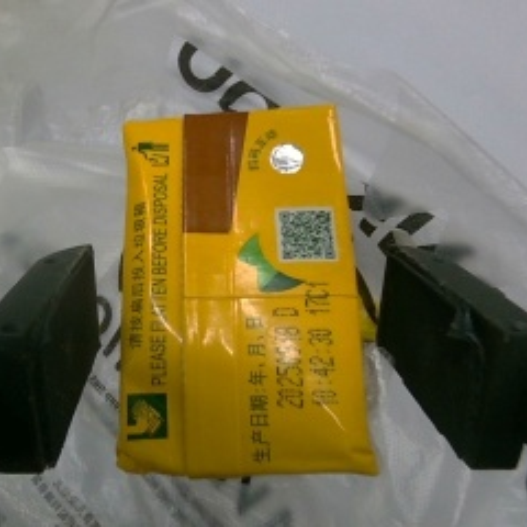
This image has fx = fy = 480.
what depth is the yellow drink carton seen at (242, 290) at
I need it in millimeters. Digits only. 77
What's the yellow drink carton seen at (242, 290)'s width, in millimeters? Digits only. 40
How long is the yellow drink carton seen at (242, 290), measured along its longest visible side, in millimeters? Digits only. 62
